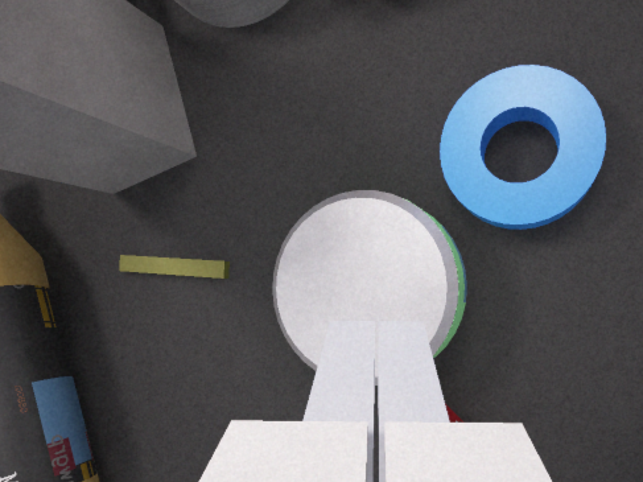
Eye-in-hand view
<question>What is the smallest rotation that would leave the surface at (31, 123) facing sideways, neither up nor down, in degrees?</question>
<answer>0</answer>
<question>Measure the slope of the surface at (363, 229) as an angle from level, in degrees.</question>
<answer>0</answer>
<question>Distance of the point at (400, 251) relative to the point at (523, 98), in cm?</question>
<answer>8.2</answer>
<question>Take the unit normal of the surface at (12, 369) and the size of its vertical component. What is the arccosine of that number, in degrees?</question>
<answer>64</answer>
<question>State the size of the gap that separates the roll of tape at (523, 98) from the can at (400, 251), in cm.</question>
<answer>1.3</answer>
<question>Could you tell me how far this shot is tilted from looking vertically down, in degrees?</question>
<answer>24</answer>
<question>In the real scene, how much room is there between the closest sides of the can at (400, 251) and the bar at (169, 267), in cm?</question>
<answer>4.4</answer>
